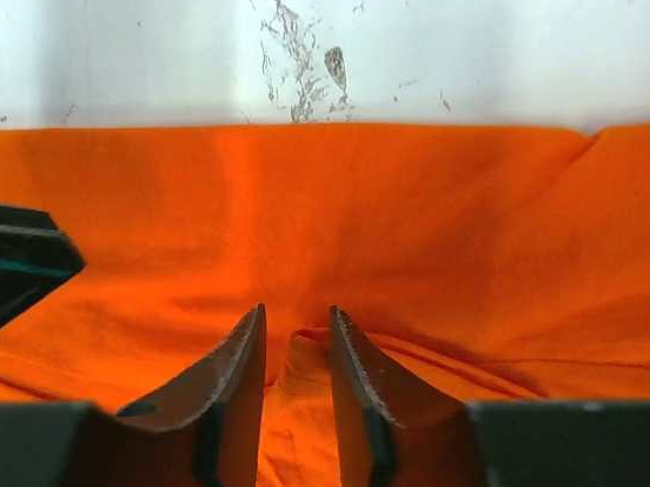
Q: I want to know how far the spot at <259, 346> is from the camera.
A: Looks like 0.122 m.
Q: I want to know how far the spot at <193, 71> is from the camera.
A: Looks like 0.183 m.
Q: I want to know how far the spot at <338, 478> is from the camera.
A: Looks like 0.175 m.
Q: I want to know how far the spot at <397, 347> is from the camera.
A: Looks like 0.159 m.
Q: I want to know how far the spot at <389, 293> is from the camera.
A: Looks like 0.161 m.
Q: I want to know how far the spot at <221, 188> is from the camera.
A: Looks like 0.180 m.
